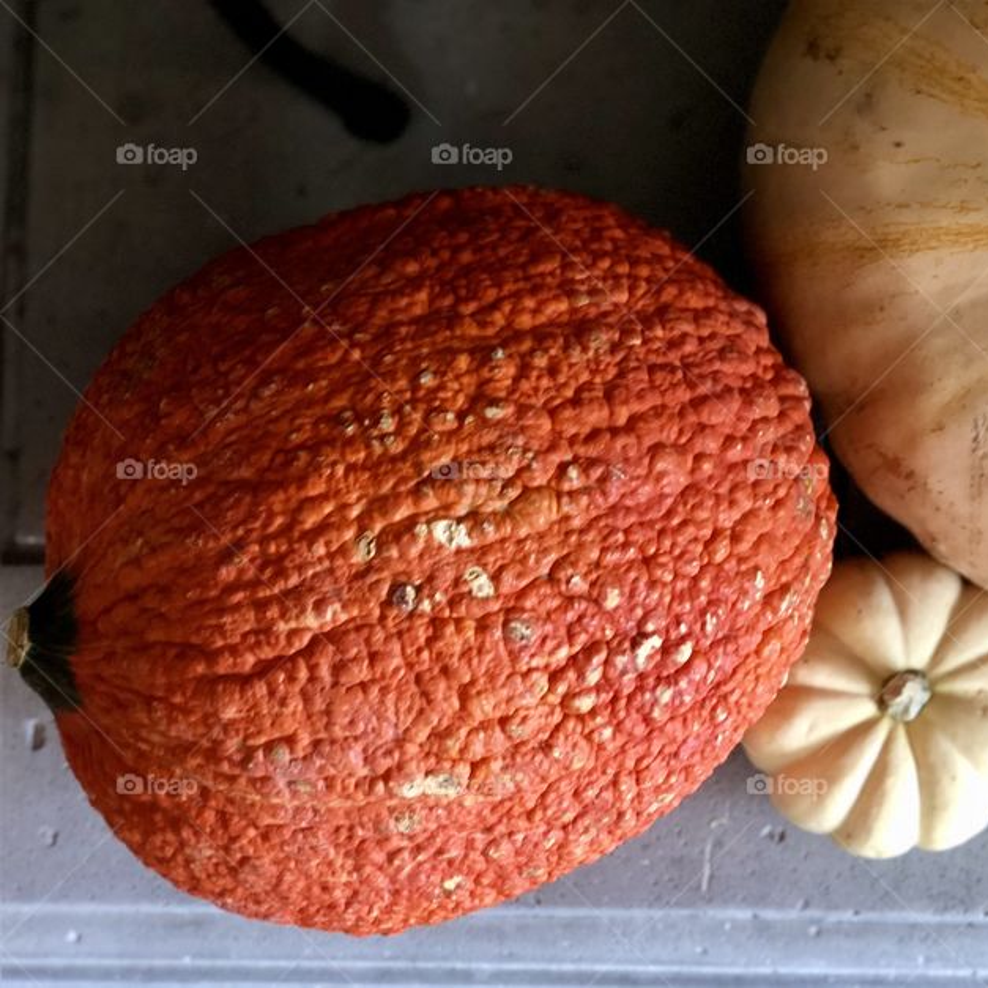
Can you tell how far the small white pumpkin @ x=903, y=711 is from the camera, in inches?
22.8 inches
